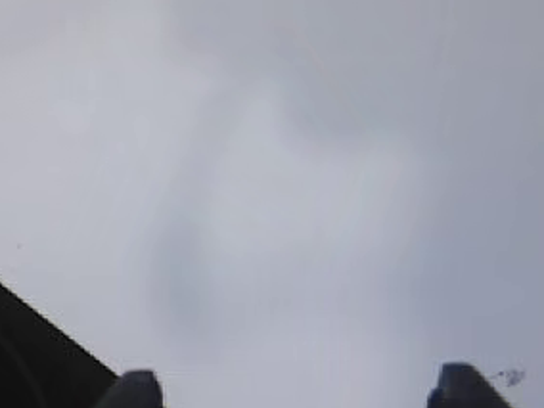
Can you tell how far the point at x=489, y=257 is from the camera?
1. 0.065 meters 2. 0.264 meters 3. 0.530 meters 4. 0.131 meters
2
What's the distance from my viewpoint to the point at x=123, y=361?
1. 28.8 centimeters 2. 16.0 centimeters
1
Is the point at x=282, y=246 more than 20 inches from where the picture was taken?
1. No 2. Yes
1
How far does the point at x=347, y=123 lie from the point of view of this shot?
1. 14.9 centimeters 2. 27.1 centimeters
2
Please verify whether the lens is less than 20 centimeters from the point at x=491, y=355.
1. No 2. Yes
1
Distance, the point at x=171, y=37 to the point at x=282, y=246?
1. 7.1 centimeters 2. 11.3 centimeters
1
